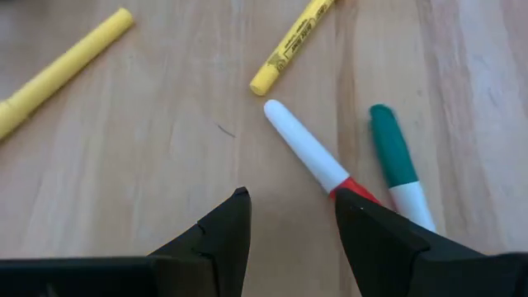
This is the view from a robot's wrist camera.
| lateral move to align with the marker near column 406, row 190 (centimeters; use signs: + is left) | -5.0 |
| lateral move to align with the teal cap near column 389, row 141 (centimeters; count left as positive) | -4.5 |
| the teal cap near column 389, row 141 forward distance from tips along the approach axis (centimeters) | 1.8 |
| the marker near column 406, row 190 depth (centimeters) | 11.4 |
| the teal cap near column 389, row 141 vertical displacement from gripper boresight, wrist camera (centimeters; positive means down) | -1.9 |
